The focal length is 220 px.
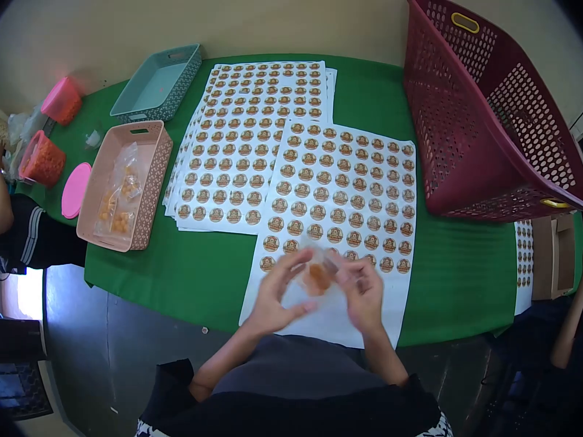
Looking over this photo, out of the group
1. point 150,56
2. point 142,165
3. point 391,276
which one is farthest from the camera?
point 150,56

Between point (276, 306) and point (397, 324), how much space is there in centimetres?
28.2

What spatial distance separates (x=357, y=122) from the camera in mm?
500

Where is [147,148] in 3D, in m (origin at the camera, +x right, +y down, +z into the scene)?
(-0.380, -0.184, 0.482)

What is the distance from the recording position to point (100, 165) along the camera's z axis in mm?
437

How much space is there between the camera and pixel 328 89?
52.5 cm

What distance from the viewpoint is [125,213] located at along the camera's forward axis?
436mm

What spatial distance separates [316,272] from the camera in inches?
12.88

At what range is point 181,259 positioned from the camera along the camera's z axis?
428 millimetres

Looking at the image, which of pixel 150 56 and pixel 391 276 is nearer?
pixel 391 276

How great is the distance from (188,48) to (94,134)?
441 mm

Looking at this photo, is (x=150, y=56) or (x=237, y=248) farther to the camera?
(x=150, y=56)

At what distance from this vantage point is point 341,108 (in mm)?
514

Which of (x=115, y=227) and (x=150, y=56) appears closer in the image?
(x=115, y=227)

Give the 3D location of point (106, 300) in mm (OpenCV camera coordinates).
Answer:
(-1325, 616, 1122)

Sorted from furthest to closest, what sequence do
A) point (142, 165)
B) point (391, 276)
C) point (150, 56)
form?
point (150, 56) > point (142, 165) > point (391, 276)

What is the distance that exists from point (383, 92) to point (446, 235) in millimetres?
424

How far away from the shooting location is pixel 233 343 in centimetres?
27.6

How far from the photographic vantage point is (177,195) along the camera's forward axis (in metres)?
0.46

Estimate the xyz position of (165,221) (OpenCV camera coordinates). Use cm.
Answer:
(-28.3, 0.9, 44.7)

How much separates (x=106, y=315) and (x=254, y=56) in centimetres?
181.6

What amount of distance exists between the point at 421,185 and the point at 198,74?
0.72m

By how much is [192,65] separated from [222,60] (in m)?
0.10
